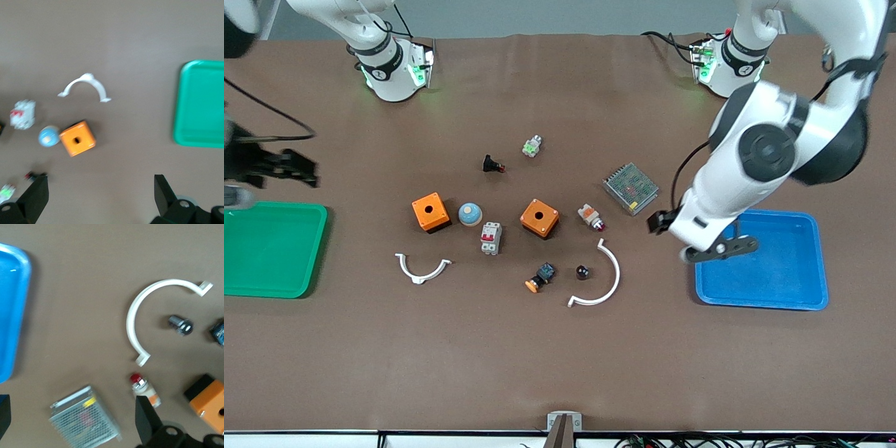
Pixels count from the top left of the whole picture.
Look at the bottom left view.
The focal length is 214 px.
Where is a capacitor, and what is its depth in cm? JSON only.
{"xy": [181, 324], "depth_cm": 37.4}
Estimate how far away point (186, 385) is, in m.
0.456
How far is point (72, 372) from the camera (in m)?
0.447
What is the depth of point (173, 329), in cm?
42.4
